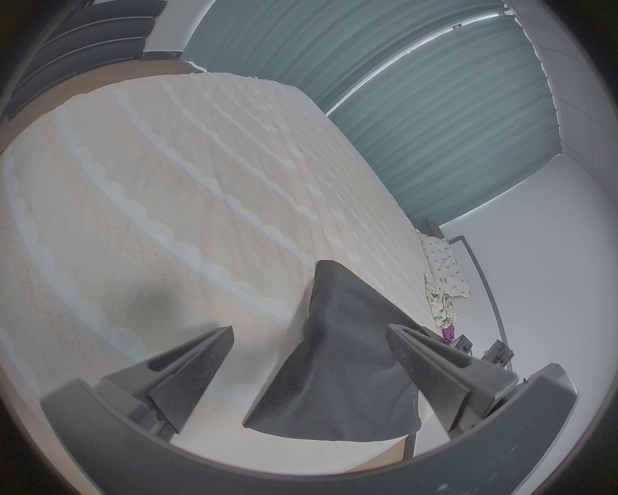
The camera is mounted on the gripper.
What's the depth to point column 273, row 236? 184 mm
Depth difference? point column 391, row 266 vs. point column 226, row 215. 299 mm
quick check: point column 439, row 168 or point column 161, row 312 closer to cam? point column 161, row 312
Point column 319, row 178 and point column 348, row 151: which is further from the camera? point column 348, row 151
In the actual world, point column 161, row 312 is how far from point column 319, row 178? 343 mm
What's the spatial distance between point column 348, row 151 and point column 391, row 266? 641 mm
